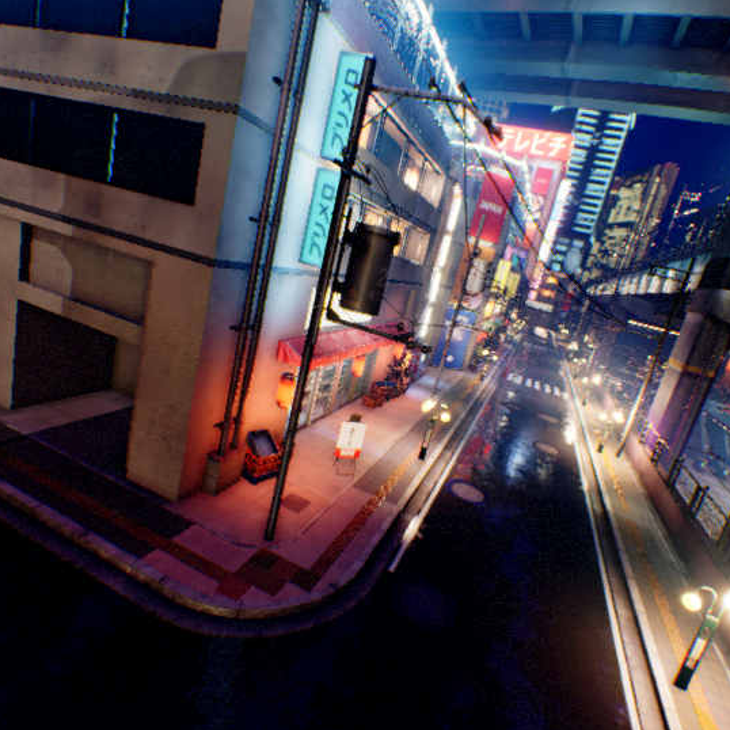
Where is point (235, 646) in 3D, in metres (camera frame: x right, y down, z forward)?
(-2.19, 4.81, 7.67)

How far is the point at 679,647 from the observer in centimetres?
951

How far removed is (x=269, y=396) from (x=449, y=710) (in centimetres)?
855

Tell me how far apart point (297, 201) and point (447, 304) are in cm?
2040

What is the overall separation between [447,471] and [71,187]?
13916mm

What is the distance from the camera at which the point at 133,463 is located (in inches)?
434

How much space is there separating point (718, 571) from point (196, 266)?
49.1 feet

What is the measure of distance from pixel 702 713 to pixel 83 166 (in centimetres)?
1796

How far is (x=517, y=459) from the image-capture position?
18.6 meters

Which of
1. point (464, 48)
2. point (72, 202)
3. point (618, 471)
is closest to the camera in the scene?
point (72, 202)

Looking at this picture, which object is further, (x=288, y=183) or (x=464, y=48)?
(x=464, y=48)

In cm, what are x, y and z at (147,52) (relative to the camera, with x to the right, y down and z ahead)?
(-450, -650, 912)

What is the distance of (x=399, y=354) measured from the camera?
21867 mm

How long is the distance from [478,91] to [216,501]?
138ft

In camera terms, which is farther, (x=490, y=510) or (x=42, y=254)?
(x=490, y=510)

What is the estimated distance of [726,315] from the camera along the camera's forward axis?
2109 centimetres

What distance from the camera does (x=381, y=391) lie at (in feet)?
68.5

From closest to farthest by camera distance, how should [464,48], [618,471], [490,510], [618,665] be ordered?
[618,665] → [490,510] → [618,471] → [464,48]

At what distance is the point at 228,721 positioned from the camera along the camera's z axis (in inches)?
257

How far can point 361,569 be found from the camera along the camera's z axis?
9.93 meters

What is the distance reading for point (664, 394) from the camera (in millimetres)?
24112

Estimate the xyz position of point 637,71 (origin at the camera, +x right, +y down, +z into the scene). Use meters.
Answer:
(18.85, -20.32, 28.63)

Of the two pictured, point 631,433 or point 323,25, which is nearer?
point 323,25
